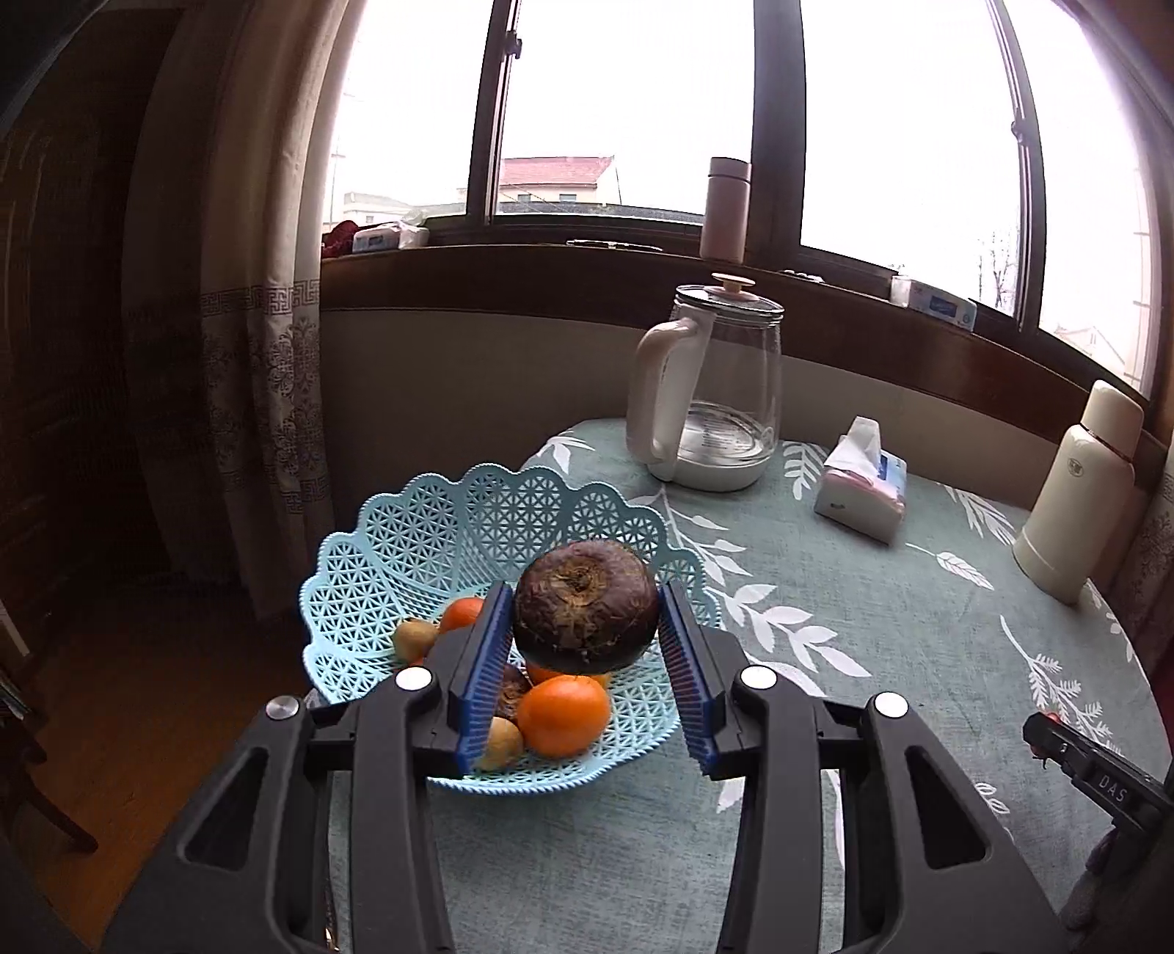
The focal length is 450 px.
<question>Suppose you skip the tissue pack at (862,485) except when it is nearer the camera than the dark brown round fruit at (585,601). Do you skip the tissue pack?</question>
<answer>yes</answer>
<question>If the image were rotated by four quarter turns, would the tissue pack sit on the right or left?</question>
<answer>right</answer>
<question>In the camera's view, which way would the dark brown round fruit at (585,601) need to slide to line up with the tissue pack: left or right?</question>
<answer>right</answer>
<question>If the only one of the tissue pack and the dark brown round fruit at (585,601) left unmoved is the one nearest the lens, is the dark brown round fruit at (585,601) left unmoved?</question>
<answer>yes</answer>
